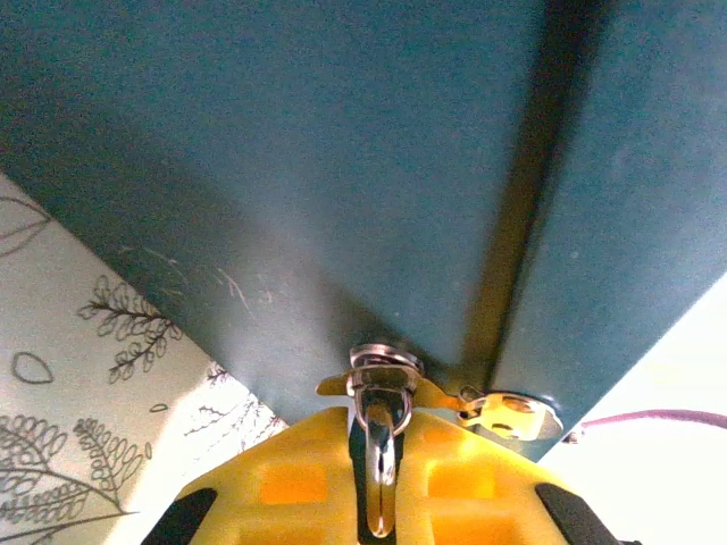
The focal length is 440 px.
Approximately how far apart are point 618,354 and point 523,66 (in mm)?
46

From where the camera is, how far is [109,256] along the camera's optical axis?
0.07 metres

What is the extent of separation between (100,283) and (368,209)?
0.149 feet

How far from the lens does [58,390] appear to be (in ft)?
0.21

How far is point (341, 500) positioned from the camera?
0.06m

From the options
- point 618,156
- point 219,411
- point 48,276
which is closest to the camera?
point 618,156

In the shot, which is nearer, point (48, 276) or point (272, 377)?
point (48, 276)

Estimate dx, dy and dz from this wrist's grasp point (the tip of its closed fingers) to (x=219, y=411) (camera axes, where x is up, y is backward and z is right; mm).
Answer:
(1, -13, -38)

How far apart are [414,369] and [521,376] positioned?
18mm

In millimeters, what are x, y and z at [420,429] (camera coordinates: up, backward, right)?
(-29, -81, 10)

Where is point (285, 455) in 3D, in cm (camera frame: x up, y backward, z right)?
(-3.0, -7.3, -1.4)

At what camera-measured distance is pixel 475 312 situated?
6.3 centimetres

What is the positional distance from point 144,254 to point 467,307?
4.9 centimetres

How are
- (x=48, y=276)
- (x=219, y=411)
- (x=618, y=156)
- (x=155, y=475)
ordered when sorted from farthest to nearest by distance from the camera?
(x=219, y=411)
(x=155, y=475)
(x=48, y=276)
(x=618, y=156)

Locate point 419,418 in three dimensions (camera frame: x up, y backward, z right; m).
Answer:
(-0.029, -0.087, 0.010)

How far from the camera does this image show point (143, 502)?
3.30 inches

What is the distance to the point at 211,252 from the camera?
2.48 inches

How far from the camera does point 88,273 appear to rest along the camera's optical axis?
2.57 inches

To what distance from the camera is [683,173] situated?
0.04 m

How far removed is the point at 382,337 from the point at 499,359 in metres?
0.02

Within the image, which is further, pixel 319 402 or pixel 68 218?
pixel 319 402

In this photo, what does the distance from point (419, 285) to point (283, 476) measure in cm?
4.0

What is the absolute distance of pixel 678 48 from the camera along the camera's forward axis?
0.100 feet

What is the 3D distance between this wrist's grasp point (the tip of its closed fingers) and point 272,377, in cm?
2.9

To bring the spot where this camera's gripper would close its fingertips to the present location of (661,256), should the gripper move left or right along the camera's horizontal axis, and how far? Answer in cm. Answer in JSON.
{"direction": "right", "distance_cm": 2.9}

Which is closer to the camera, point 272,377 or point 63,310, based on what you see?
point 63,310

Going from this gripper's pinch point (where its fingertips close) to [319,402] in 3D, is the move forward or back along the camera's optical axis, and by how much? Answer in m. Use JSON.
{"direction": "forward", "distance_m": 0.021}
